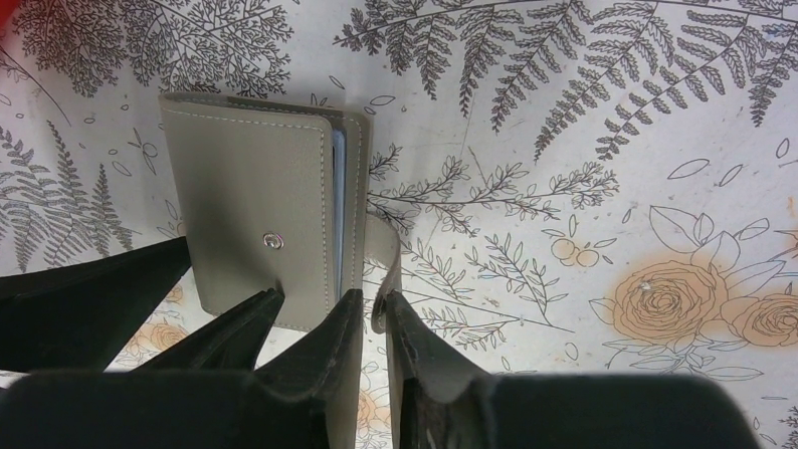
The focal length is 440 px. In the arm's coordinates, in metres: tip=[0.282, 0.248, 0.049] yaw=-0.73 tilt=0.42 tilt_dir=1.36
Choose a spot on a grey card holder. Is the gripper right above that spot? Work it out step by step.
Grey card holder: pixel (248, 146)
Where the gripper would land: (395, 245)
Offset right in the picture ≈ -0.051 m
Offset up in the picture ≈ 0.045 m
Picture right, in the arm's axes = (cos(yaw), sin(yaw)) = (cos(-0.73), sin(-0.73)) = (0.745, -0.667)
Picture up, in the arm's axes = (-sin(yaw), cos(yaw)) = (0.667, 0.745)
Move = offset right * picture right + offset up * picture up = -0.051 * (0.745, -0.667) + 0.045 * (0.667, 0.745) = (-0.008, 0.068) m
Goal = tip + move = (0.282, 0.248) + (-0.008, 0.068) = (0.274, 0.316) m
Distance to move = sqrt((-0.008)^2 + 0.068^2) = 0.068 m
Lined up (within 0.02 m)? 0.068 >= 0.02, so no
